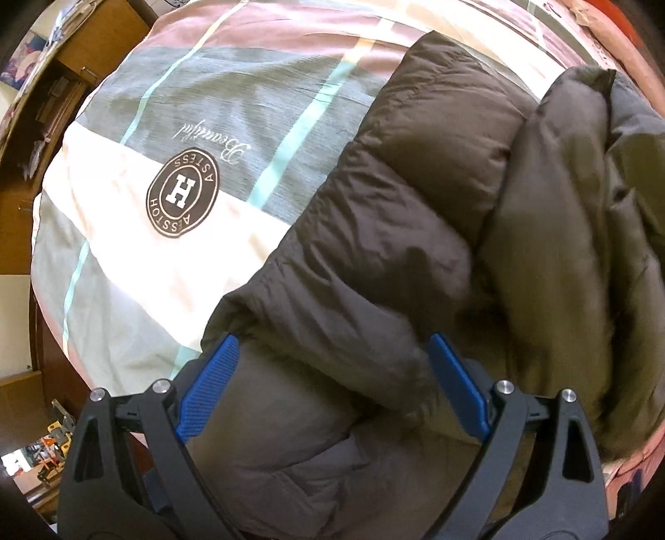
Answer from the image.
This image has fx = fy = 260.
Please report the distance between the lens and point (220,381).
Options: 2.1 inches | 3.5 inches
3.5 inches
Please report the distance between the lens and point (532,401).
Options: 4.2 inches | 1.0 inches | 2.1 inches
2.1 inches
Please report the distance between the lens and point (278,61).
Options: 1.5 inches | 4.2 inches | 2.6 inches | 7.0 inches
7.0 inches
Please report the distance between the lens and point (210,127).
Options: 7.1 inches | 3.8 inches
7.1 inches
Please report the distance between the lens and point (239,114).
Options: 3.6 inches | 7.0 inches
7.0 inches
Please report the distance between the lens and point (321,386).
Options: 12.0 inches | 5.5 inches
5.5 inches
